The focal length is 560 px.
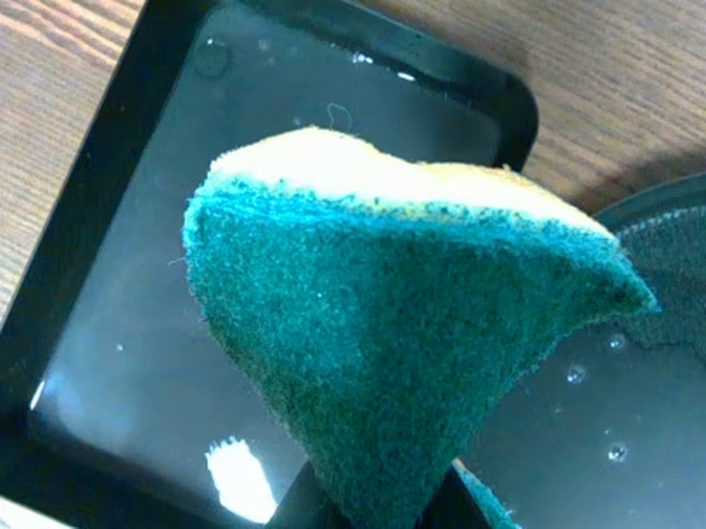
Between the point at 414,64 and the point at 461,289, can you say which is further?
the point at 414,64

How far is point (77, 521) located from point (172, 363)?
8.2cm

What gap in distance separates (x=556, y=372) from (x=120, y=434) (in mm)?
229

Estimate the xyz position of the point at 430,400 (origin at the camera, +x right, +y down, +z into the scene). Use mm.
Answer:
(9, 16, 64)

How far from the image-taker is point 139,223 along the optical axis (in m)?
0.30

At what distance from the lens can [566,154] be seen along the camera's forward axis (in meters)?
0.29

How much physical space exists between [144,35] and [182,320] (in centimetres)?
14.0

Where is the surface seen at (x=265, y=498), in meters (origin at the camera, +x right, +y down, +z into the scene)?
(-0.045, 0.122, 0.294)

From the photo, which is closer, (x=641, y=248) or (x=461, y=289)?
(x=461, y=289)

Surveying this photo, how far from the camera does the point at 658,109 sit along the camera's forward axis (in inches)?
11.33

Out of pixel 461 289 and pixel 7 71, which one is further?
pixel 7 71

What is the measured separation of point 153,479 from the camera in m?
0.30

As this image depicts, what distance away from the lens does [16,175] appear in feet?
0.99

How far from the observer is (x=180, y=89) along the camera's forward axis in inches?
11.70

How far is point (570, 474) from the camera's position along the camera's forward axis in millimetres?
285

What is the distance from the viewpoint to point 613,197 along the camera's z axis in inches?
11.35

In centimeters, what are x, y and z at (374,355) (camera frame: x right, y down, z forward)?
(0.2, 1.0, 6.3)

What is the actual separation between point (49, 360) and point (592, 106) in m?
0.31

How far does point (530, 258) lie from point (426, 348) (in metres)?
0.01

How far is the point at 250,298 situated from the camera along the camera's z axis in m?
0.07

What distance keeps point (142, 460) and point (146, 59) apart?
20.2 centimetres
